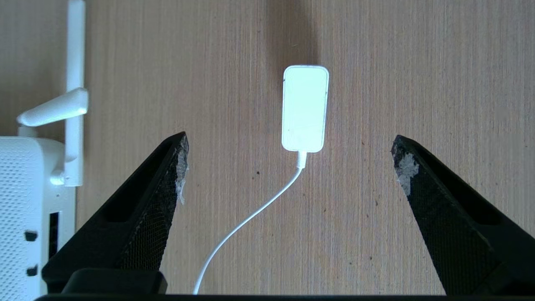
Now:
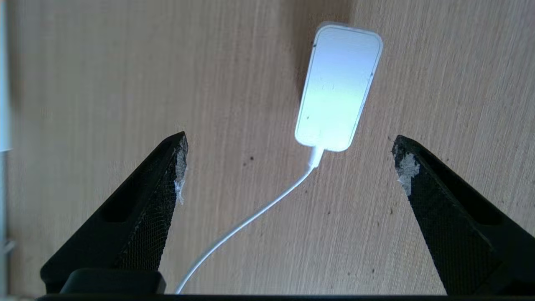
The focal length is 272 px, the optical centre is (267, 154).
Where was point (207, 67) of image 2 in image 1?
[219, 108]
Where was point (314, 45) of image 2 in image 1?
[284, 80]
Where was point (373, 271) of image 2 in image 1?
[370, 258]
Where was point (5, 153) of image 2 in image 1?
[76, 188]
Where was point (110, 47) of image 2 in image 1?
[149, 103]
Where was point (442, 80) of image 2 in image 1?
[395, 94]
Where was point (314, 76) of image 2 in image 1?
[287, 100]
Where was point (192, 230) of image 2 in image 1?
[216, 237]
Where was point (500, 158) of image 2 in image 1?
[456, 147]
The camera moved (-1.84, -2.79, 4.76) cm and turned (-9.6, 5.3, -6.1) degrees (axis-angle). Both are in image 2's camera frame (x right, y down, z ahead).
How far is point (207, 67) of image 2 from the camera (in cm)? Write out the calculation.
Match in image 1: (219, 108)
Lens distortion: small
Corrected for the turn = (219, 108) rotated by (9.6, -5.3, 6.1) degrees = (198, 51)
Disparity in y = 51 - 67 = -16 px
Pixels from centre = 51 - 154 = -103 px
Depth = (focal length * move down - pixels from centre * move ahead) / disparity = (272 * (-2.79) - (-103) * 4.76) / (-16) = (-758.88 - (-490.28)) / (-16) = -268.6 / (-16) = 16.8 cm
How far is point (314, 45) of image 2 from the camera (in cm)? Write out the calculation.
Match in image 1: (284, 80)
Lens distortion: small
Corrected for the turn = (284, 80) rotated by (9.6, -5.3, 6.1) degrees = (270, 30)
Disparity in x = 270 - 314 = -44 px
Pixels from centre = 270 - 267 = 3 px
Depth = (focal length * move right - pixels from centre * move ahead) / disparity = (272 * (-1.84) - 3 * 4.76) / (-44) = (-500.48 - 14.28) / (-44) = -514.76 / (-44) = 11.7 cm
